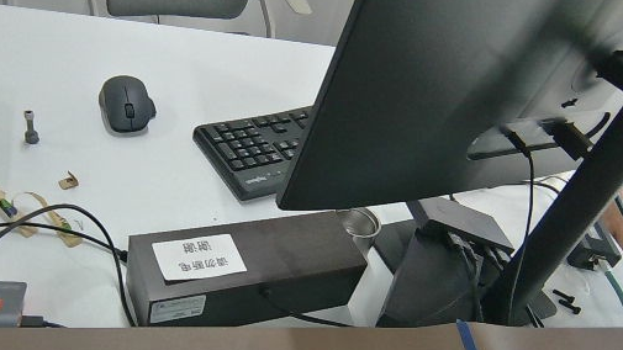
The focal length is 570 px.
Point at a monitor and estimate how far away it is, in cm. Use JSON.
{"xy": [473, 44], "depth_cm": 41.8}
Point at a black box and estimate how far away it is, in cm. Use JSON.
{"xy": [302, 258], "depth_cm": 56.6}
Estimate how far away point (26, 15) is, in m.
0.903
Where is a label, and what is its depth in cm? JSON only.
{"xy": [184, 307], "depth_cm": 51.7}
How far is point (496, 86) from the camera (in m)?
0.465
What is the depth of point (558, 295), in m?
0.702
